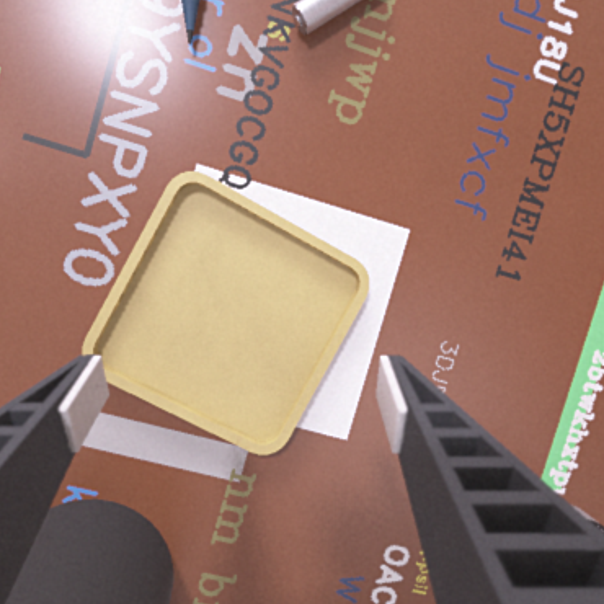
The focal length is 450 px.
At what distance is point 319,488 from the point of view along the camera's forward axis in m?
0.25

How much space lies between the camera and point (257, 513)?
24.4 centimetres

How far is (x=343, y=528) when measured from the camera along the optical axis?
25.2 cm

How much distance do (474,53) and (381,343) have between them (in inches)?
6.32

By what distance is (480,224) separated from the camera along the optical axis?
0.806 ft

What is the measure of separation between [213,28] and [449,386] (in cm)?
22.4

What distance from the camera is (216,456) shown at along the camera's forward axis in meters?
0.24

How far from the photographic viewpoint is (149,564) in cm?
21.2

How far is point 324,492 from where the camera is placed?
248mm

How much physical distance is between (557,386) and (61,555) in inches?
10.37

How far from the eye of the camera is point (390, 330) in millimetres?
245

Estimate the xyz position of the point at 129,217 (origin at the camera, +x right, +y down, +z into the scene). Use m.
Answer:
(-0.087, -0.042, 0.219)

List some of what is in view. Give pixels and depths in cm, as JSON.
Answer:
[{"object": "tray", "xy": [227, 314], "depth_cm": 22.8}]

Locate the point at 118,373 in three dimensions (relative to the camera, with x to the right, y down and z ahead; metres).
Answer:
(-0.092, 0.035, 0.219)

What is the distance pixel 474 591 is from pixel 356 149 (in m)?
0.21
